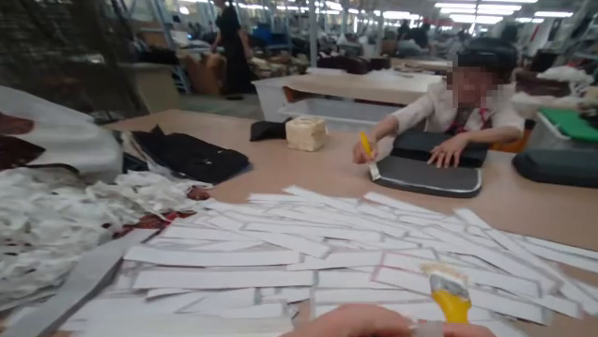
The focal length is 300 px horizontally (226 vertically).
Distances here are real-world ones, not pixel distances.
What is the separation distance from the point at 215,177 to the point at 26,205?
1.362ft

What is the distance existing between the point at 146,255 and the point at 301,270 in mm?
253

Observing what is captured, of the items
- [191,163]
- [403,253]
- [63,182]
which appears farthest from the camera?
[191,163]

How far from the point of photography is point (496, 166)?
940mm

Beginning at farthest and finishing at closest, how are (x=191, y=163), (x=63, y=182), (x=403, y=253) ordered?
(x=191, y=163) → (x=63, y=182) → (x=403, y=253)

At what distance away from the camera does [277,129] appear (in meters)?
1.295

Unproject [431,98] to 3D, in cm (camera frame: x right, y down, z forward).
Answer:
(47.7, -32.9, 111.9)

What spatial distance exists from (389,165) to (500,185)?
0.338 m

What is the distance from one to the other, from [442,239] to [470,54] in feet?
2.732

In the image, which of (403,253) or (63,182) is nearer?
(403,253)

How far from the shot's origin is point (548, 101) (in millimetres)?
1986

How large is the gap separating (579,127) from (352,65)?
6.721ft

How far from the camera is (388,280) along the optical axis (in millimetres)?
431

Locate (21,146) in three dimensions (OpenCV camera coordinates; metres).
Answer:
(-0.464, -0.033, 0.636)

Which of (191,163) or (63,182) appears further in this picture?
(191,163)

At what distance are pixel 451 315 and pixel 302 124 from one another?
0.955 metres

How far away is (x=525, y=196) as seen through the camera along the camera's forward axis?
69.8cm

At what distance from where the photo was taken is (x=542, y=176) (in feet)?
2.575

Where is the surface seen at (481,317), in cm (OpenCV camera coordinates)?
(27.0, 28.7, 34.4)

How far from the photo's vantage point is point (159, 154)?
90.2cm

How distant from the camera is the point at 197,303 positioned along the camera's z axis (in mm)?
425

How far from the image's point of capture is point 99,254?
0.520m
